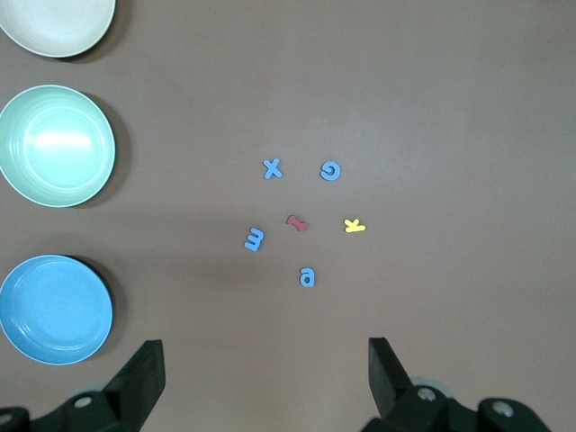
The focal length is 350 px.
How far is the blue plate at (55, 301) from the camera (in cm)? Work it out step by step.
Actual size: about 19.3 cm
Edge pixels: (56, 256), (56, 364)
Apparent size = 364 - 256 = 108 px
Distance = focal length * actual size / apparent size = 350 * 19.3 / 108 = 62.5 cm
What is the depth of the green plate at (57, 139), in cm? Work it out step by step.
Actual size: about 19.8 cm
Edge pixels: (57, 85), (57, 206)
Apparent size = 206 - 85 = 121 px
Distance = focal length * actual size / apparent size = 350 * 19.8 / 121 = 57.3 cm
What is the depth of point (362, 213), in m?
0.599
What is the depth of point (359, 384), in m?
0.635
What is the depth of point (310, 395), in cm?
63.8
